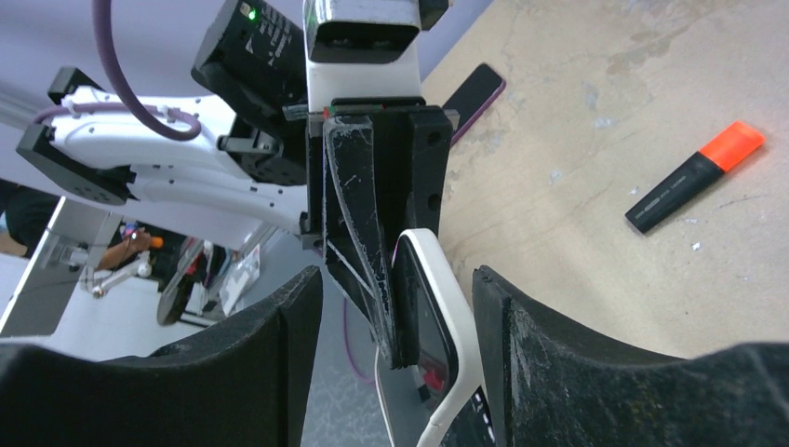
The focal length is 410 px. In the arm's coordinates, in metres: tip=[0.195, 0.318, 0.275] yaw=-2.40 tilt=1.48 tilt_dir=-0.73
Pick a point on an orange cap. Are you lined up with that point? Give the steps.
Orange cap: pixel (741, 139)
Spot straight below the gripper: (432, 285)
Error right in the picture: about 0.112 m
Error up in the picture: about 0.149 m
Picture right, in the arm's axes = (cos(yaw), sin(yaw)) = (cos(-2.40), sin(-2.40)) = (-0.737, -0.675)
Picture up, in the arm's axes = (-sin(yaw), cos(yaw)) = (0.675, -0.737)
Move = error right * picture right + error up * picture up = 0.112 * (-0.737, -0.675) + 0.149 * (0.675, -0.737) = (0.018, -0.185) m
New position = tip + move = (0.195, 0.318) + (0.018, -0.185) = (0.213, 0.133) m
Length of the move = sqrt(0.018^2 + (-0.185)^2) = 0.186 m
Lined up (within 0.02 m)? 0.186 >= 0.02, so no
